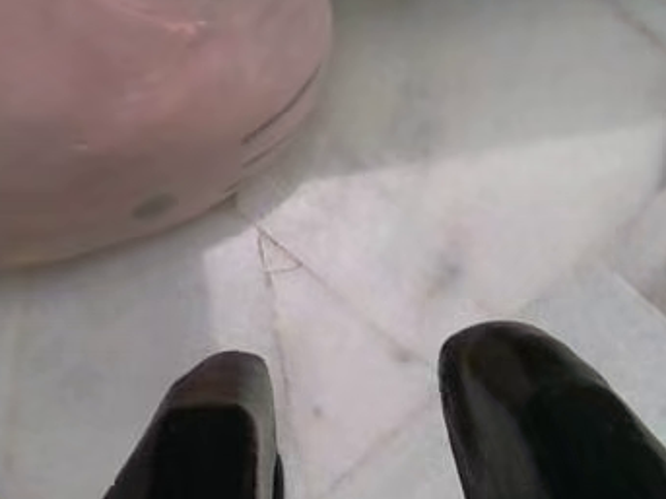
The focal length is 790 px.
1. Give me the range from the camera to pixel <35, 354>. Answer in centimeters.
Approximately 62.7 centimeters.
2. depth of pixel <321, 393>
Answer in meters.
Pixel <321, 393> sits about 0.641 meters away.
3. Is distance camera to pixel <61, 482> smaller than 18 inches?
Nope.
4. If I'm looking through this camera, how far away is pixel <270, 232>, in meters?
Estimated at 0.654 meters.
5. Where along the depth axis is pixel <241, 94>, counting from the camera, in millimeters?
Its depth is about 454 millimeters.
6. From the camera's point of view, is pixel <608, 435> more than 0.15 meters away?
Nope.
